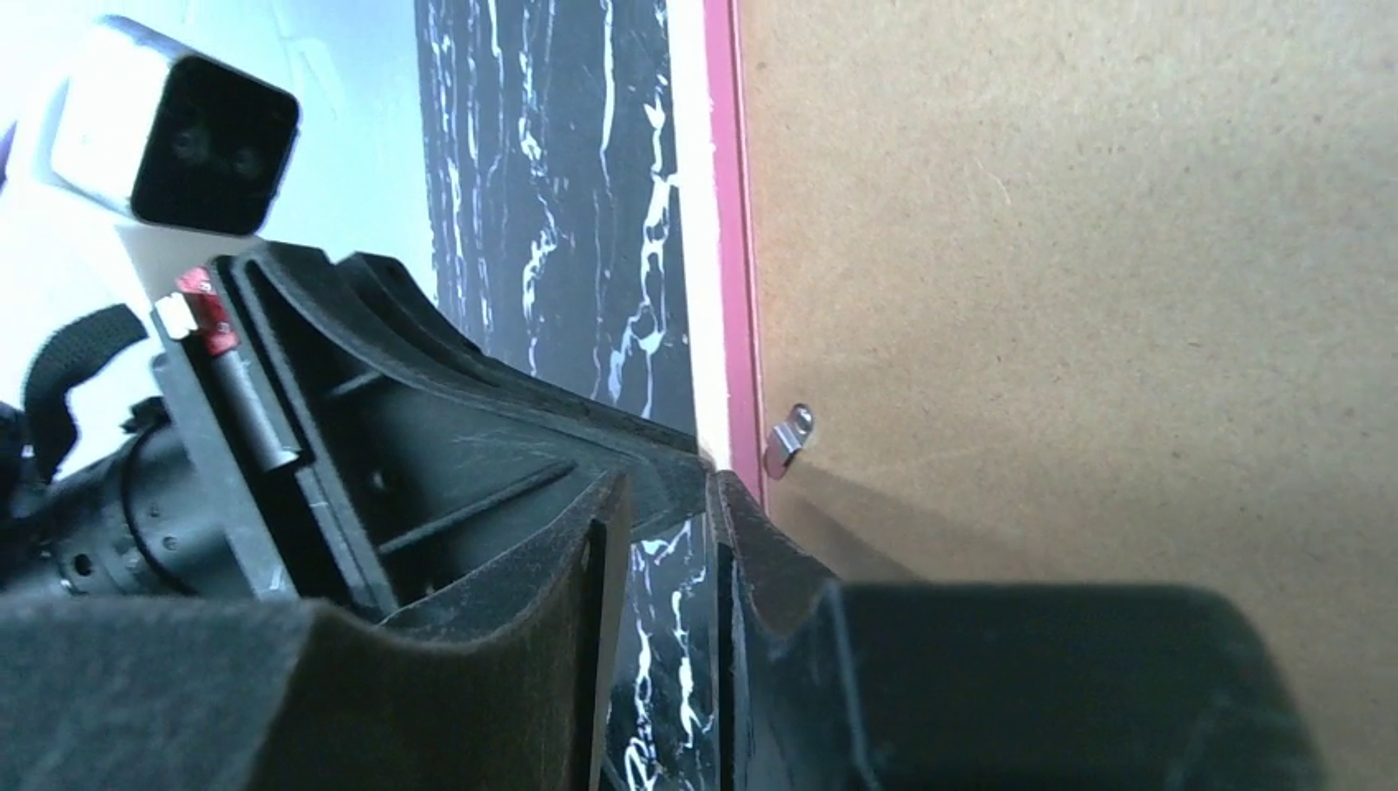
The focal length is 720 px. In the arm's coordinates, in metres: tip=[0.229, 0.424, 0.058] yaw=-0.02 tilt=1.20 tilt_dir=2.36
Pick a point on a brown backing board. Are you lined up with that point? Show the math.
Brown backing board: pixel (1075, 185)
Going straight down, the gripper lands at: (785, 468)
Offset right in the image ≈ 0.065 m
Offset up in the image ≈ 0.056 m
Image right, in the arm's axes = (cos(yaw), sin(yaw)) = (cos(-0.02), sin(-0.02)) = (1.000, -0.020)
Image up, in the arm's axes = (-sin(yaw), cos(yaw)) = (0.020, 1.000)
Move = offset right × image right + offset up × image up = 0.065 × (1.000, -0.020) + 0.056 × (0.020, 1.000) = (0.066, 0.055) m
New position = tip + move = (0.229, 0.424) + (0.066, 0.055) = (0.295, 0.479) m
Distance to move = √(0.066² + 0.055²) = 0.086 m
Lined up (within 0.02 m)? 0.086 ≥ 0.02, so no
